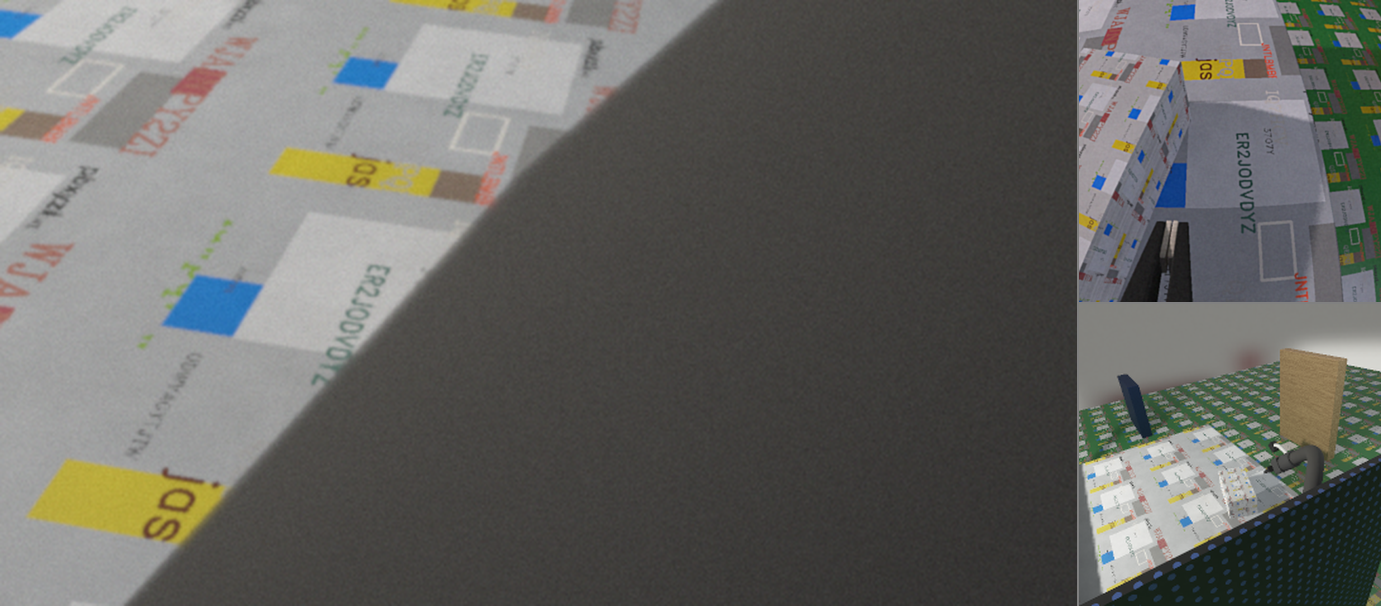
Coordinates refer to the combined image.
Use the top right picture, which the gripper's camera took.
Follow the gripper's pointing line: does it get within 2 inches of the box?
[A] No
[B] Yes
A
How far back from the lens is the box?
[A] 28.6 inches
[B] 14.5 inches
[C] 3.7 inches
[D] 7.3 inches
D
